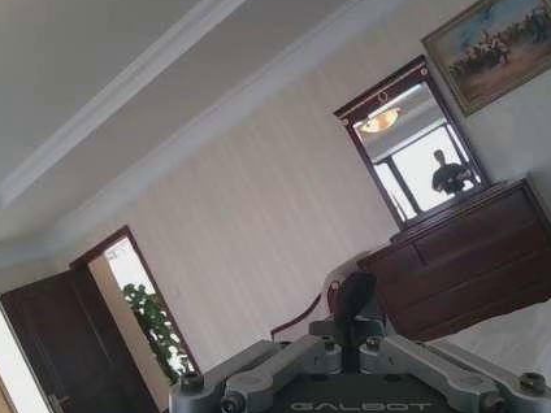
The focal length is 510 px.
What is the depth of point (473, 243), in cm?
303.4
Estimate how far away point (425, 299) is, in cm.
320.7
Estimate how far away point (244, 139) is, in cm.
412.0
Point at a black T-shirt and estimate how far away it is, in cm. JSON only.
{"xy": [450, 177], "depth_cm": 348.1}
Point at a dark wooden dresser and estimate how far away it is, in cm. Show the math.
Location: (482, 260)
Edges: (385, 309), (550, 227)
Span in pixels = sqrt((550 - 385)^2 + (309 - 227)^2) = 184 px
Actual span ≈ 110.2 cm
Depth = focal length * actual span / span in pixels = 510 * 110.2 / 184 = 305.4 cm
